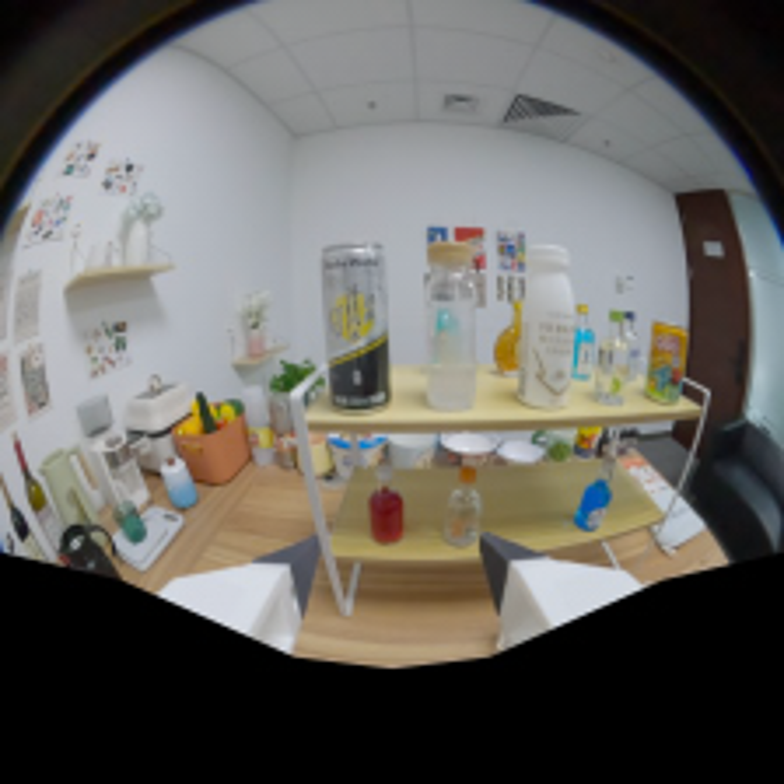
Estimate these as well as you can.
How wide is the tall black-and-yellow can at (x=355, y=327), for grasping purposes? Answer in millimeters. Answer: 49
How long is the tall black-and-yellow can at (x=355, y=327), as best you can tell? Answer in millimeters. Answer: 133
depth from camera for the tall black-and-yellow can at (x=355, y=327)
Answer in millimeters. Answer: 238
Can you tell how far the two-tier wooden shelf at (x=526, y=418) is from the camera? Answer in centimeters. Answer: 24.4
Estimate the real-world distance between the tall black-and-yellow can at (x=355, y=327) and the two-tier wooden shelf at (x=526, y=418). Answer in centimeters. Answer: 16.2
